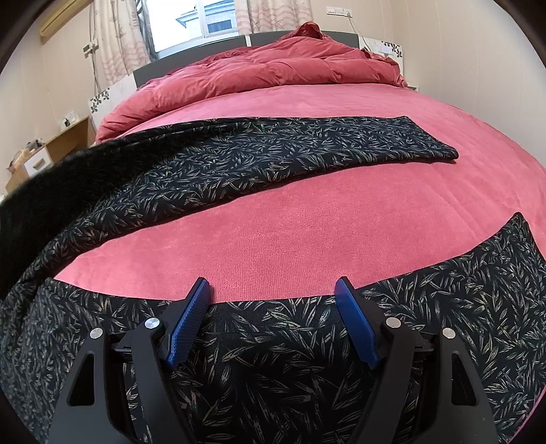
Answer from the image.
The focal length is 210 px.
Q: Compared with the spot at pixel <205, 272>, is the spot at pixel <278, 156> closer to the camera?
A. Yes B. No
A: B
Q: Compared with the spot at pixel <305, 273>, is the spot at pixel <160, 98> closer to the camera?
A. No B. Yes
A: A
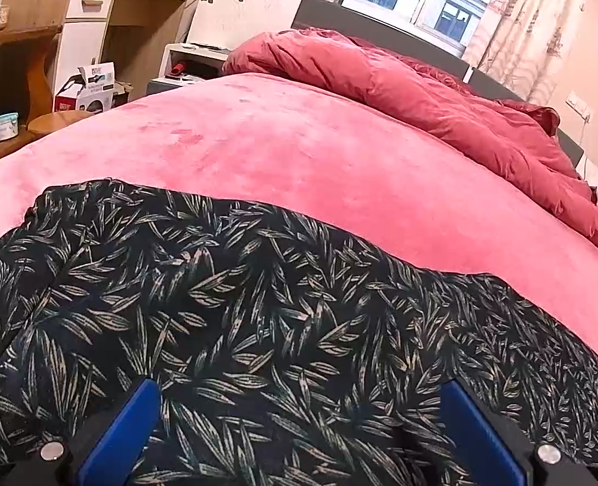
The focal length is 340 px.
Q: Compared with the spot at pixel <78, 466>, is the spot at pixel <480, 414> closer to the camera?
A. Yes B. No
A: B
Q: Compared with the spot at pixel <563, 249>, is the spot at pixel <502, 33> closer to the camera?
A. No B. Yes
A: A
